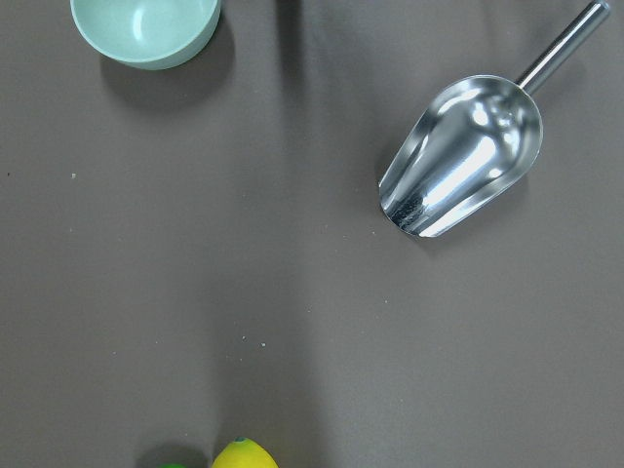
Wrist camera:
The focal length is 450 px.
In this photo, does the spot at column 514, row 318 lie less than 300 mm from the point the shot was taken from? No
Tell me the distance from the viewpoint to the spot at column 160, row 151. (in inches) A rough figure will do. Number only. 17
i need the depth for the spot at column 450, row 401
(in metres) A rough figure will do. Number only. 0.39
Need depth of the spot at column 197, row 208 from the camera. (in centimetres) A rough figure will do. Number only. 43
